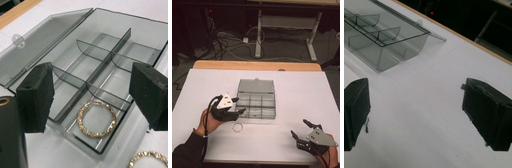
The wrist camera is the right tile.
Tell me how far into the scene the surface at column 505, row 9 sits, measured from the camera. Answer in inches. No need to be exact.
39 in
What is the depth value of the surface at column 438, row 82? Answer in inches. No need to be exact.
10 in
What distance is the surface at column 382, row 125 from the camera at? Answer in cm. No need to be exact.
15 cm
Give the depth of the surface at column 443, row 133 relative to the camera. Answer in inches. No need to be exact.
7 in
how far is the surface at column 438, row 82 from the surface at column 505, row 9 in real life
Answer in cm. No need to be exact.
98 cm
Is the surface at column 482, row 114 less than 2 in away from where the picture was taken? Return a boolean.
false
